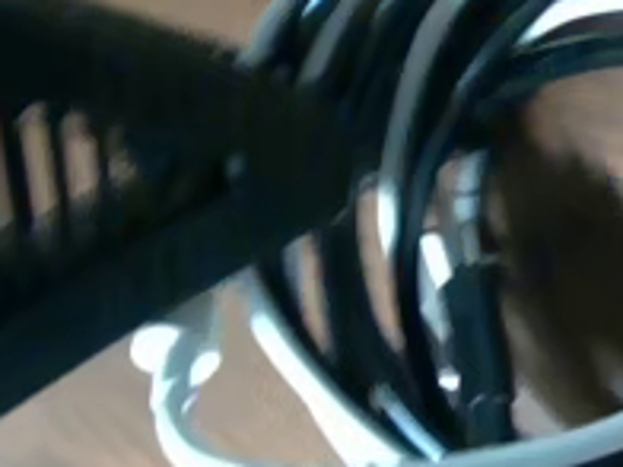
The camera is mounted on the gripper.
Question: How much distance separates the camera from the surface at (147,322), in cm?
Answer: 11.8 cm

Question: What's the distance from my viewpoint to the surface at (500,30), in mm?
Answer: 121 mm

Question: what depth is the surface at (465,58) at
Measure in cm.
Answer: 12.5 cm

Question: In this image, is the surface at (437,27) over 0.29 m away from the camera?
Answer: No

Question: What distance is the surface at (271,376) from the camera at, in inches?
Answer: 8.2 in

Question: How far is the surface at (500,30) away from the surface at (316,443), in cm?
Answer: 10.5 cm

